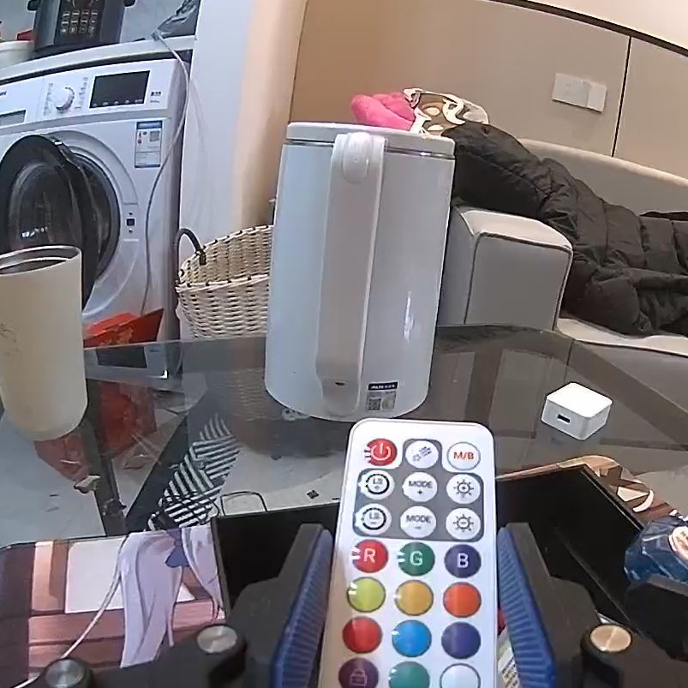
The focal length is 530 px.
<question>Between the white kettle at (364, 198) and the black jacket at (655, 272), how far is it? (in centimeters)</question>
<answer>96.2 cm.</answer>
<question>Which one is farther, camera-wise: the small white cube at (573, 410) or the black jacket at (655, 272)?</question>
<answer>The black jacket.</answer>
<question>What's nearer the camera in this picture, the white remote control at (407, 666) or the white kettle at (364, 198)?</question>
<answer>The white remote control.</answer>
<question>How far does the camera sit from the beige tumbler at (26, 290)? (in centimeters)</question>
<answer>26.2 cm.</answer>
